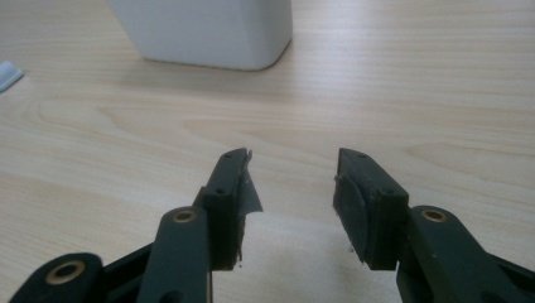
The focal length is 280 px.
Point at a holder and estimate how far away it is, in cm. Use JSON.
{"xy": [208, 32], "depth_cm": 20.5}
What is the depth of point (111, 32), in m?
0.312
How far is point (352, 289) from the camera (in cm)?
12.1
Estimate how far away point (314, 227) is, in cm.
14.0
